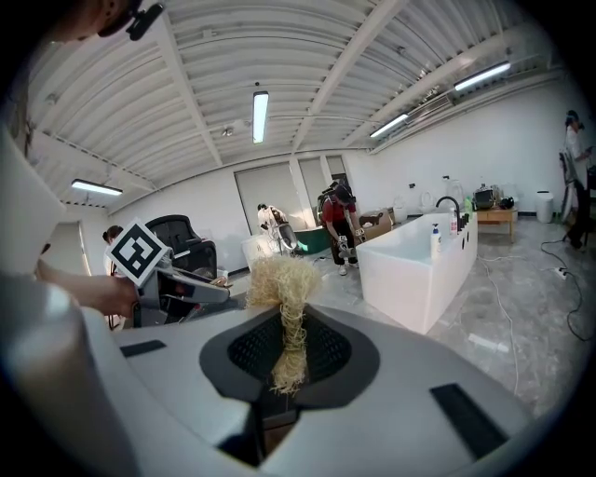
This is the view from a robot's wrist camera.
is the freestanding white tub near (424, 261) closer than 120 centimetres to the camera
(a) No
(b) Yes
b
Going by depth from the camera, is point (319, 150) the nearer one relative to point (385, 319)?
(a) Yes
(b) No
b
distance camera point (378, 223)
(a) 228 centimetres
(b) 161 centimetres
a
How much distance separates the camera from point (408, 206)?
(a) 364 centimetres
(b) 248 centimetres
(c) 534 centimetres
(d) 169 centimetres
a
Tell which is farther away: point (311, 224) or point (386, 234).
(a) point (311, 224)
(b) point (386, 234)
a
How far does point (386, 140) lie from the point of view of this shot?
(a) 338 centimetres
(b) 39 centimetres
(c) 165 centimetres
(d) 80 centimetres
a
In three-dimensional space, how far apart are the freestanding white tub near (424, 261) and point (319, 150)?
(a) 408 centimetres
(b) 593 centimetres
a
